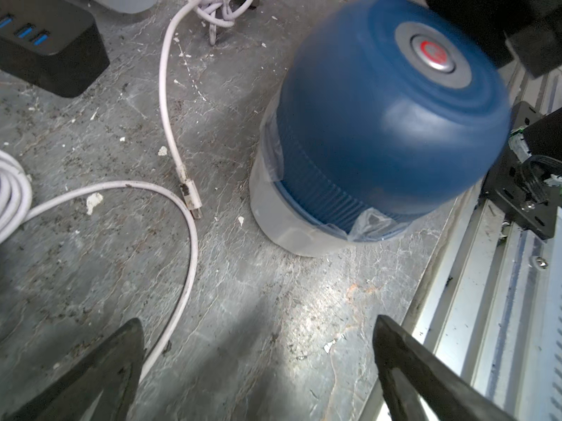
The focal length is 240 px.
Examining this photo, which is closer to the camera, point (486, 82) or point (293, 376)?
point (486, 82)

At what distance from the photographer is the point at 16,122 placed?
13.0 cm

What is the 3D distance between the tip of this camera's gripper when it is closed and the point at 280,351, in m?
0.050

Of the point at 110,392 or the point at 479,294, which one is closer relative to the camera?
the point at 110,392

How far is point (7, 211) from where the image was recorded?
0.105m

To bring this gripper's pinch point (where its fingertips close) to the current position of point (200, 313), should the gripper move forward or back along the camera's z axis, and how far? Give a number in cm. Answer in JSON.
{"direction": "forward", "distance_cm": 3.3}

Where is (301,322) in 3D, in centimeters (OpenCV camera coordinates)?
(1.1, 6.3, 14.7)

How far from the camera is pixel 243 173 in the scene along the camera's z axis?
171 mm

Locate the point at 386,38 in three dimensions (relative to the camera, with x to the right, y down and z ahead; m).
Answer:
(0.032, -0.050, 0.075)

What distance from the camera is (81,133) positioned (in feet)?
0.464

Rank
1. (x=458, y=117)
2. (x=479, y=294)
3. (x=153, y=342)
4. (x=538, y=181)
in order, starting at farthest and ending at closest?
(x=538, y=181) > (x=479, y=294) > (x=153, y=342) > (x=458, y=117)

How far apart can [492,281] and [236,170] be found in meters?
0.222

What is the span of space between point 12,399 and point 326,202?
154 mm

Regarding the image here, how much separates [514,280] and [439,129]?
0.221m

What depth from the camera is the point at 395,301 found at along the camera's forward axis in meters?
0.175

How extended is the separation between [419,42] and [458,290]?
0.599 feet

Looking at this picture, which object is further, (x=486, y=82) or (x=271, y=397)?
(x=271, y=397)

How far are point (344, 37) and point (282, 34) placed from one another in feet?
0.711

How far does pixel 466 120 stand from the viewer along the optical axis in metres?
0.075

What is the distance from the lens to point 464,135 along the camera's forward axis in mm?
75

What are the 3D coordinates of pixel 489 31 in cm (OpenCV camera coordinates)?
(8.0, -6.5, 9.7)

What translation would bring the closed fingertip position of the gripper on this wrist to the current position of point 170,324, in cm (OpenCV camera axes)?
(-4.8, 0.8, 2.3)

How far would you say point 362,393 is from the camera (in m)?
0.145

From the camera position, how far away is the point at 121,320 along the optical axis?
11.6cm

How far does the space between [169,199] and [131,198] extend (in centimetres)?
2.2

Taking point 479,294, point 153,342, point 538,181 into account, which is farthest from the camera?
point 538,181

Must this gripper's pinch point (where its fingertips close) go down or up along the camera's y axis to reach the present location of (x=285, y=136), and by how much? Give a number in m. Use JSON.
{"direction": "up", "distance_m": 0.075}
